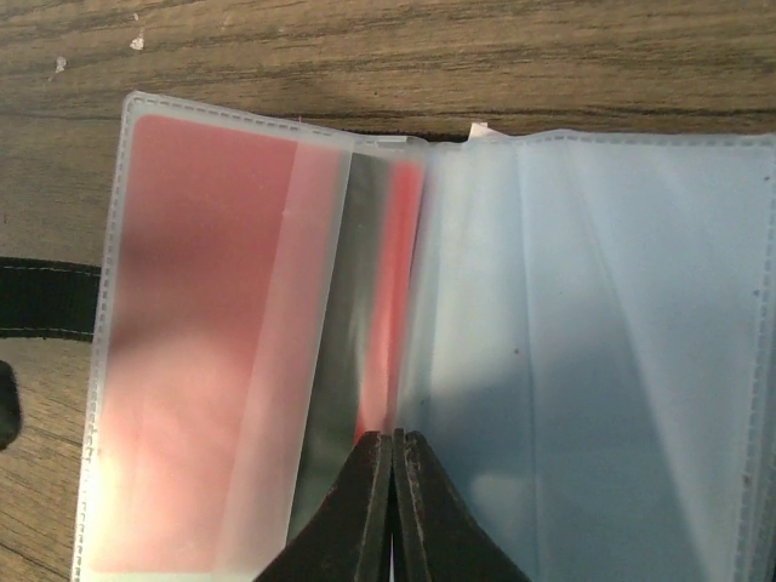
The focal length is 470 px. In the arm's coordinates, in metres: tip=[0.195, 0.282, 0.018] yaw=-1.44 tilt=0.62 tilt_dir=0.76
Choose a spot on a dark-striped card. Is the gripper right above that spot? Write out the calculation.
Dark-striped card: at (346, 326)
Spot straight below the gripper: (403, 454)
Gap right in the image ≈ -0.013 m
Gap up in the image ≈ 0.027 m
Image right, in the arm's axes = (cos(yaw), sin(yaw)) = (cos(-1.44), sin(-1.44)) = (0.130, -0.991)
Image up, in the arm's axes = (-sin(yaw), cos(yaw)) = (0.991, 0.130)
Move = gap right × image right + gap up × image up = -0.013 × (0.130, -0.991) + 0.027 × (0.991, 0.130) = (0.025, 0.016) m
New position = tip + move = (0.195, 0.282) + (0.025, 0.016) = (0.220, 0.298) m
Length of the move = √(0.025² + 0.016²) = 0.030 m
Lined up (within 0.02 m)? 0.030 ≥ 0.02, so no
